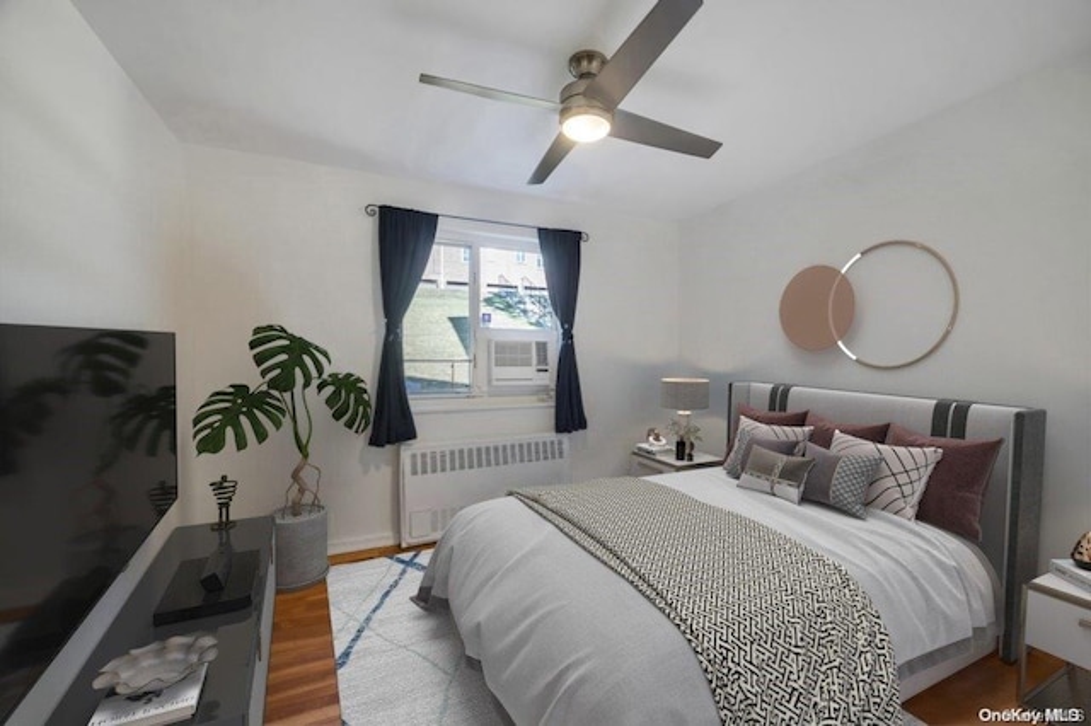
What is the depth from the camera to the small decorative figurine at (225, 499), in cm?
216.6
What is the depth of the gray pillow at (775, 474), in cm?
233.0
